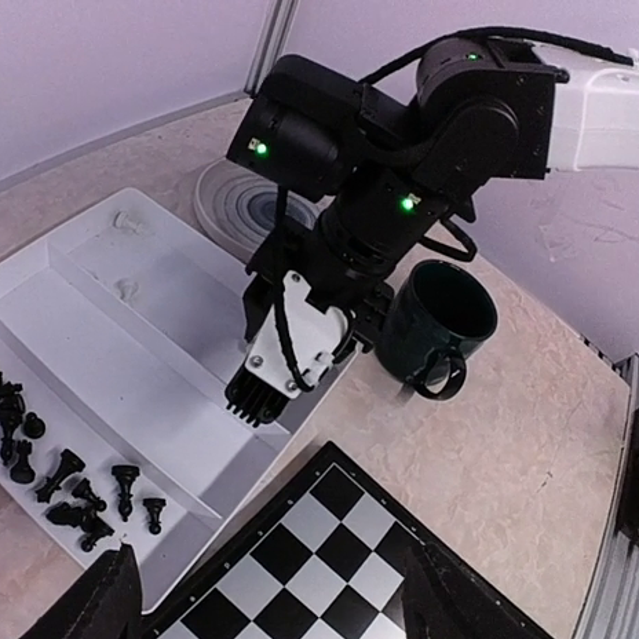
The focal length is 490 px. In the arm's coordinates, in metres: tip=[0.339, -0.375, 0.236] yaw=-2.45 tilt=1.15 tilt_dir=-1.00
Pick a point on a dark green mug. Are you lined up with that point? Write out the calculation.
Dark green mug: pixel (420, 354)
Going straight down, the gripper lands at: (180, 630)
Gap right in the image: about 0.182 m
Gap up in the image: about 0.212 m
Image right, in the arm's axes = (cos(yaw), sin(yaw)) = (cos(-2.45), sin(-2.45)) = (-0.770, -0.638)
Image up, in the arm's axes = (-sin(yaw), cos(yaw)) = (0.638, -0.770)
Move = gap right * image right + gap up * image up = 0.182 * (-0.770, -0.638) + 0.212 * (0.638, -0.770) = (-0.005, -0.279) m
Target = tip + move = (0.339, -0.375) + (-0.005, -0.279) = (0.334, -0.654) m
Distance to move = sqrt((-0.005)^2 + (-0.279)^2) = 0.279 m
Lined up (within 0.02 m)? 0.279 >= 0.02, so no
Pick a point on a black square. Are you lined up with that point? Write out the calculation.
Black square: pixel (215, 620)
Going straight down, the gripper lands at: (180, 630)
Gap right in the image: about 0.021 m
Gap up in the image: about 0.007 m
Image right, in the arm's axes = (cos(yaw), sin(yaw)) = (cos(-2.45), sin(-2.45)) = (-0.770, -0.638)
Image up, in the arm's axes = (-sin(yaw), cos(yaw)) = (0.638, -0.770)
Move = gap right * image right + gap up * image up = 0.021 * (-0.770, -0.638) + 0.007 * (0.638, -0.770) = (-0.012, -0.019) m
Target = tip + move = (0.339, -0.375) + (-0.012, -0.019) = (0.327, -0.394) m
Distance to move = sqrt((-0.012)^2 + (-0.019)^2) = 0.022 m
Lined up (within 0.02 m)? 0.022 >= 0.02, so no
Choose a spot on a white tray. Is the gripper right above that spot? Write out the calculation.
White tray: pixel (114, 317)
Going straight down, the gripper lands at: (180, 630)
Gap right in the image: about -0.070 m
Gap up in the image: about 0.235 m
Image right, in the arm's axes = (cos(yaw), sin(yaw)) = (cos(-2.45), sin(-2.45)) = (-0.770, -0.638)
Image up, in the arm's axes = (-sin(yaw), cos(yaw)) = (0.638, -0.770)
Move = gap right * image right + gap up * image up = -0.070 * (-0.770, -0.638) + 0.235 * (0.638, -0.770) = (0.204, -0.136) m
Target = tip + move = (0.339, -0.375) + (0.204, -0.136) = (0.543, -0.511) m
Distance to move = sqrt(0.204^2 + (-0.136)^2) = 0.245 m
Lined up (within 0.02 m)? 0.245 >= 0.02, so no
